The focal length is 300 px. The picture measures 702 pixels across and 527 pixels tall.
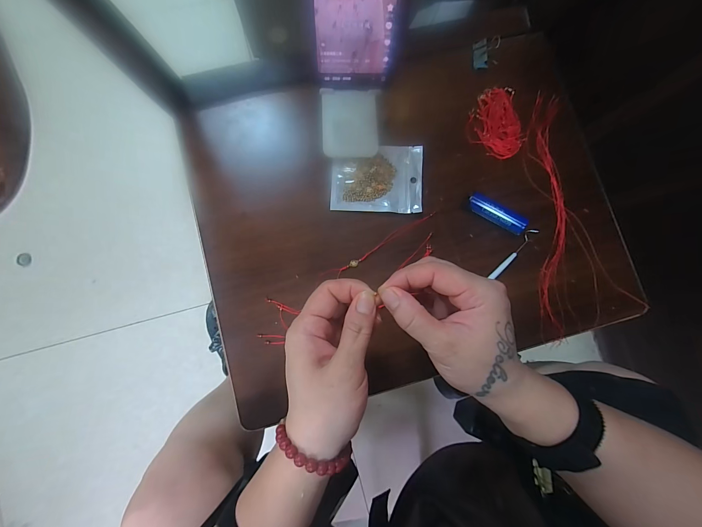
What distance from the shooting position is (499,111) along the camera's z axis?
1.238 ft

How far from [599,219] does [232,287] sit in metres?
0.439

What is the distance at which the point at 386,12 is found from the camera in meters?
0.274

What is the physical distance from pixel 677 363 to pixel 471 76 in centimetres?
60.6

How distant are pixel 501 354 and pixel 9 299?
3.382 ft

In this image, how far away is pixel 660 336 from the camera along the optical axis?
0.555 meters

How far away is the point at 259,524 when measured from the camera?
198mm

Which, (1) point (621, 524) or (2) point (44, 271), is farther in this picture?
(2) point (44, 271)

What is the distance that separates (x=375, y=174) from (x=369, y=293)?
7.32 inches

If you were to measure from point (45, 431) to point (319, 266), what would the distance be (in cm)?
84.9

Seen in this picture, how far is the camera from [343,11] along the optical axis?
0.272 meters

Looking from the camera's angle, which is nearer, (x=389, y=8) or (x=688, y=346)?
(x=389, y=8)

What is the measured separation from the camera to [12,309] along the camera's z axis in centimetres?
71.1

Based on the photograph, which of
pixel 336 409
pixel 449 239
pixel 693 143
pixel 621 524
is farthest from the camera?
pixel 693 143

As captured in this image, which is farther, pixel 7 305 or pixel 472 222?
pixel 7 305

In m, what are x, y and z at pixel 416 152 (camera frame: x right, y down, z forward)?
(0.078, -0.133, 0.365)

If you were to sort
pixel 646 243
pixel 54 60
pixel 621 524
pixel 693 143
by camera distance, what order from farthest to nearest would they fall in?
pixel 54 60 > pixel 646 243 > pixel 693 143 > pixel 621 524

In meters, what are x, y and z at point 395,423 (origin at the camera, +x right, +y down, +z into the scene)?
(0.106, 0.383, 0.732)

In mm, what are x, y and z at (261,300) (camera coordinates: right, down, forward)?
(-101, 42, 344)

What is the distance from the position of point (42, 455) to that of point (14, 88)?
94.9 centimetres

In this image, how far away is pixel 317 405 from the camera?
0.651 ft

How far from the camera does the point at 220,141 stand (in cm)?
36.6

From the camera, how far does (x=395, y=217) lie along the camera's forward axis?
359 mm
